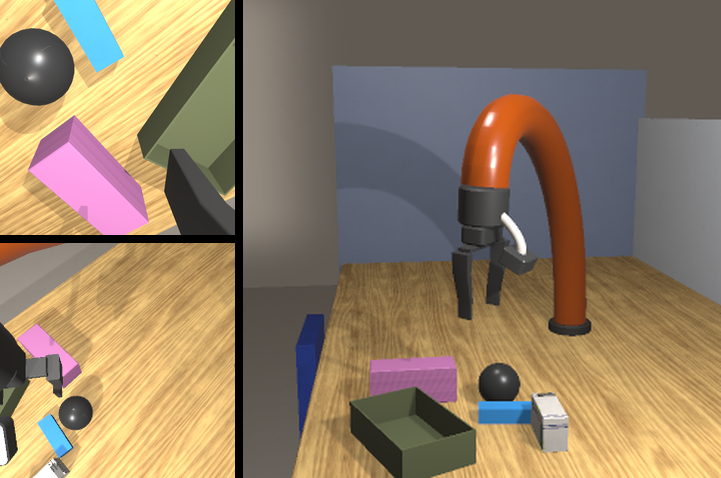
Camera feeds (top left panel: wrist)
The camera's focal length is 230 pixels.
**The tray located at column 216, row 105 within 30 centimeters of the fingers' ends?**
Yes

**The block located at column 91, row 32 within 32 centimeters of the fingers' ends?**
Yes

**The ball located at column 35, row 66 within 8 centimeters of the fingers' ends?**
No

